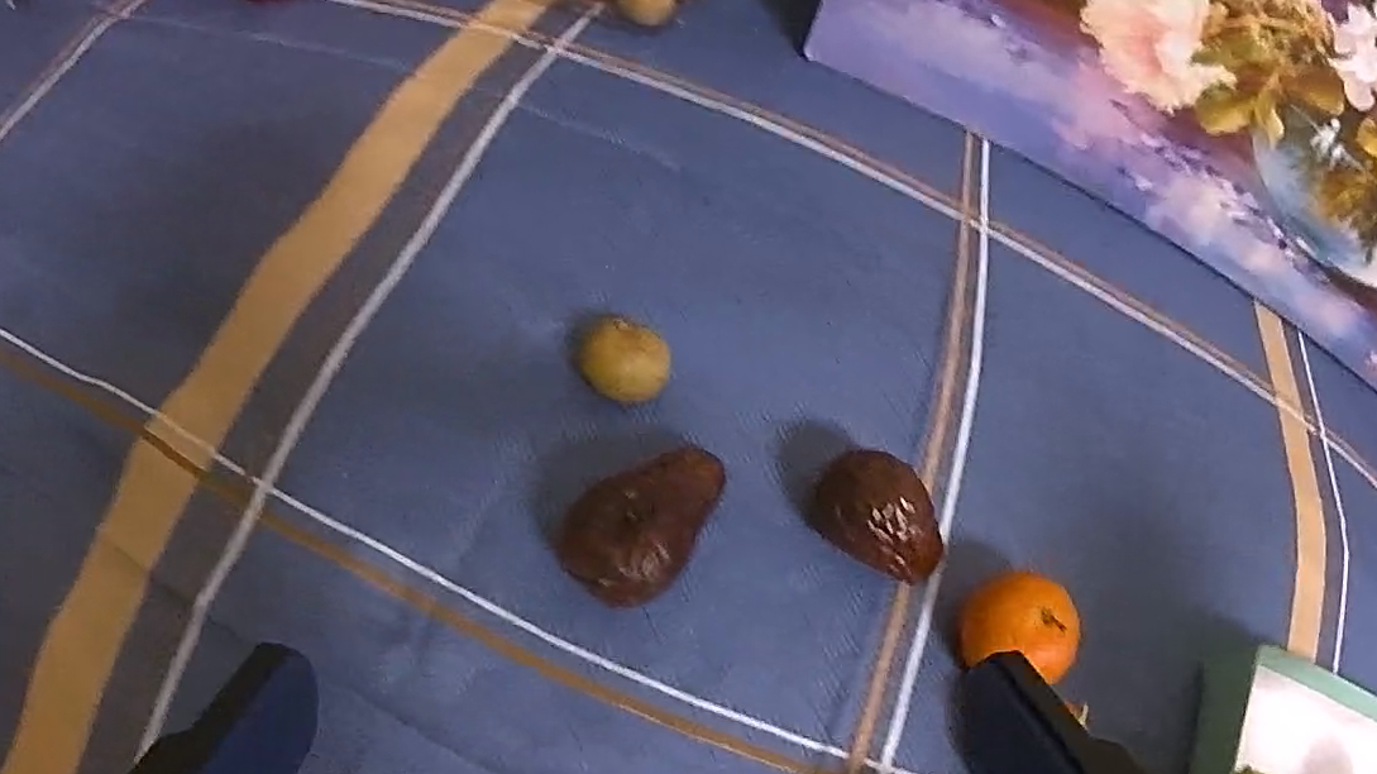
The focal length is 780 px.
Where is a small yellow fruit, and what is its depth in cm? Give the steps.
Pixel: (622, 357)
Opposite edges: (582, 339), (665, 381)
Apparent size = sqrt((665 - 582)^2 + (381 - 339)^2) = 93 px
Physical size: about 2.8 cm
Depth = focal length * physical size / apparent size = 780 * 2.8 / 93 = 23.5 cm
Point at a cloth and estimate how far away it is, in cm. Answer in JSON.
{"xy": [146, 334], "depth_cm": 22.1}
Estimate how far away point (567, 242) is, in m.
0.261
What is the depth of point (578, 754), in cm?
19.1
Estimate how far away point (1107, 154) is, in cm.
31.2
